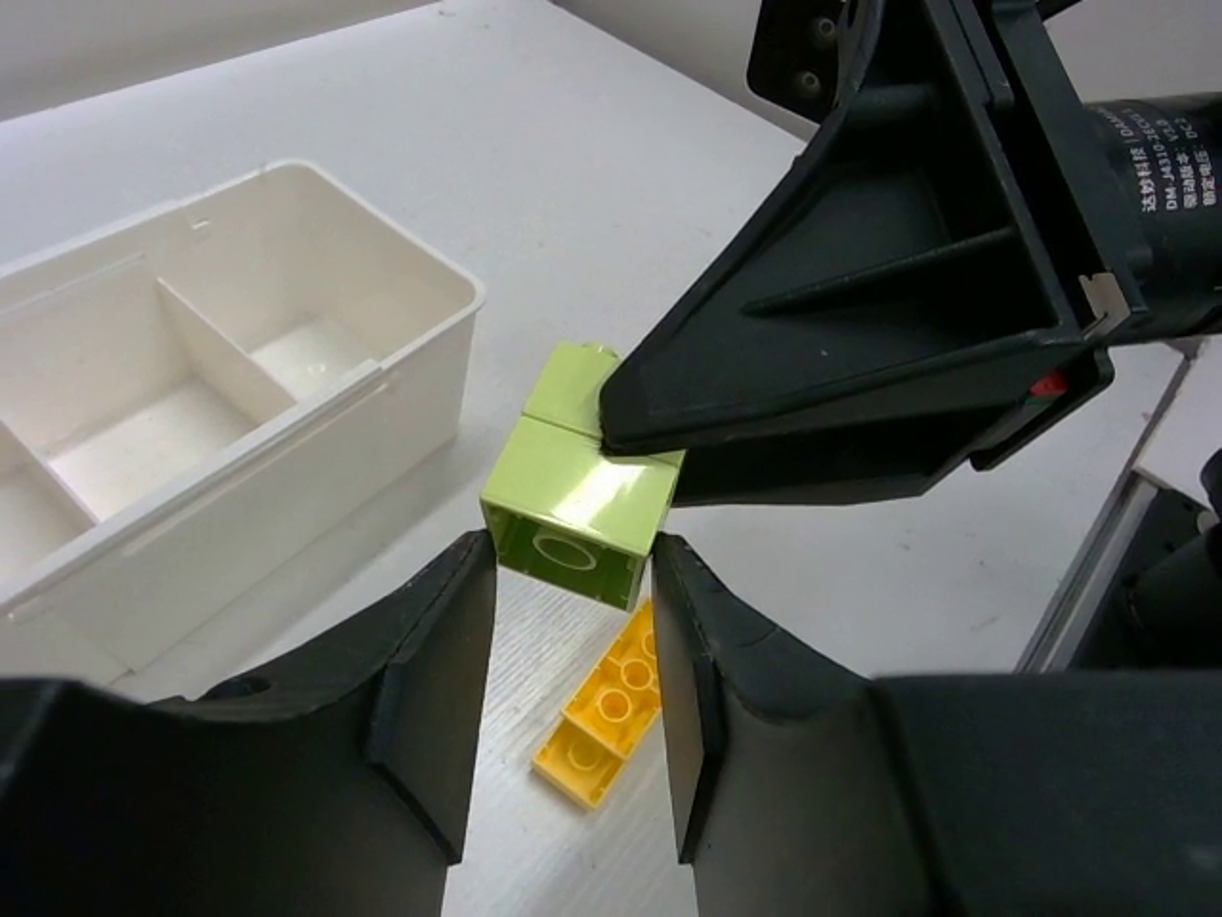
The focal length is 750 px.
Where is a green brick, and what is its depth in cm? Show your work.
Pixel: (579, 507)
Edges: (506, 440), (672, 500)
Size in the image = √((672 - 506)² + (500 - 440)²) = 177 px
Real size ≈ 3.2 cm
Distance = focal length · real size / size in the image = 750 · 3.2 / 177 = 13.6 cm
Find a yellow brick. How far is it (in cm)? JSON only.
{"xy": [610, 723], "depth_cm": 28.5}
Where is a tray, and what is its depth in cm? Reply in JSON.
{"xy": [289, 451], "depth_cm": 28.1}
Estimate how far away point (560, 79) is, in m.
0.639
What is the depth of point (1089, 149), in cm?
13.9
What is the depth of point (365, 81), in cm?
59.3
